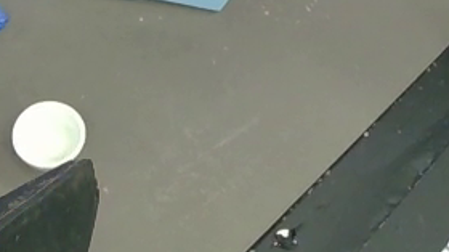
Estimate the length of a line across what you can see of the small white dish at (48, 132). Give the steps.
Physical span ≈ 4.5 cm
Edges: (12, 135), (84, 135)
Span in pixels = 84 - 12 = 72 px
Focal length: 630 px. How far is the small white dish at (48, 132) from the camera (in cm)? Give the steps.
Depth = focal length * physical span / span in pixels = 630 * 4.5 / 72 = 39.4 cm
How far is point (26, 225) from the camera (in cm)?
10.9
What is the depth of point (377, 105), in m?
0.56
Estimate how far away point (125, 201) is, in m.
0.45
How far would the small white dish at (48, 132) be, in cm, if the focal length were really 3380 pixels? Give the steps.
Depth = focal length * physical span / span in pixels = 3380 * 4.5 / 72 = 211.2 cm
